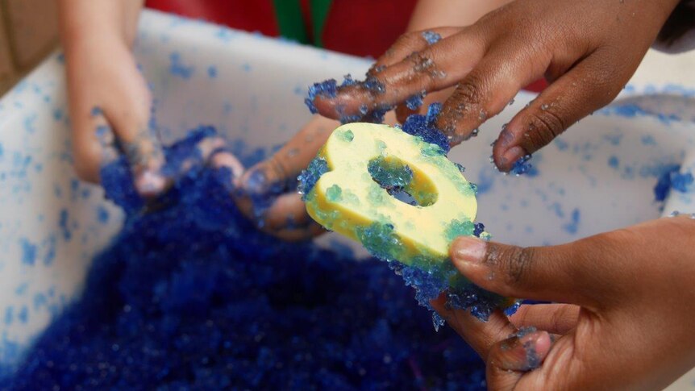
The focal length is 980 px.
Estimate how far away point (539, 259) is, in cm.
34.8
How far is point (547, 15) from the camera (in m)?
0.421
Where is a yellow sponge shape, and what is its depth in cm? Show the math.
Position in the image: (376, 186)
Endpoints: (318, 159), (472, 231)
Size in the image = sqrt((472 - 318)^2 + (231 - 159)^2) = 170 px
Physical size ≈ 6.3 cm
Distance from the camera = focal length * physical size / size in the image = 980 * 6.3 / 170 = 36.3 cm
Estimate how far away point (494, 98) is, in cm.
40.0
